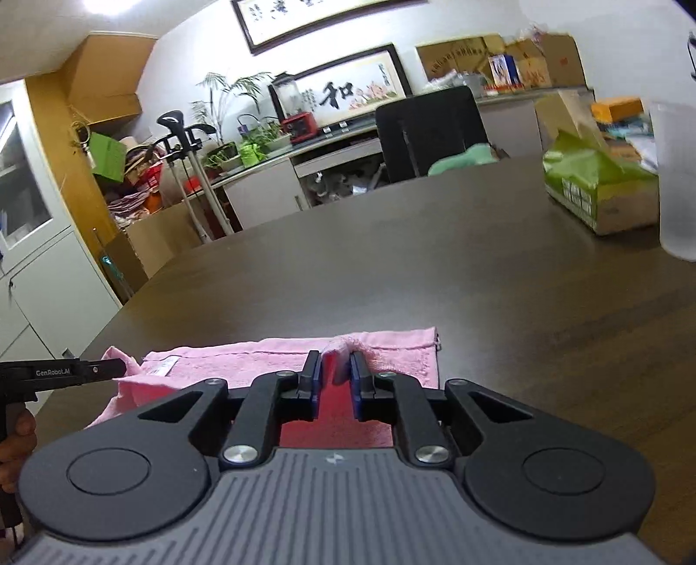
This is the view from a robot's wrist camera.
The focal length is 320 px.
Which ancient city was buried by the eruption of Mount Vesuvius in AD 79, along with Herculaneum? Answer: Pompeii
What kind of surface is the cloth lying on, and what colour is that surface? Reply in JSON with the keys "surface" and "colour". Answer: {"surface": "table", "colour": "dark brown"}
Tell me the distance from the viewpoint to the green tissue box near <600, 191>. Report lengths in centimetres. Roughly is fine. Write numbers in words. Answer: Twenty-two centimetres.
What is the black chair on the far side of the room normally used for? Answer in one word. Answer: Sitting
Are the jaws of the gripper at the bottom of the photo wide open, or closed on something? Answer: They are nearly closed, pinching a fold of the pink cloth.
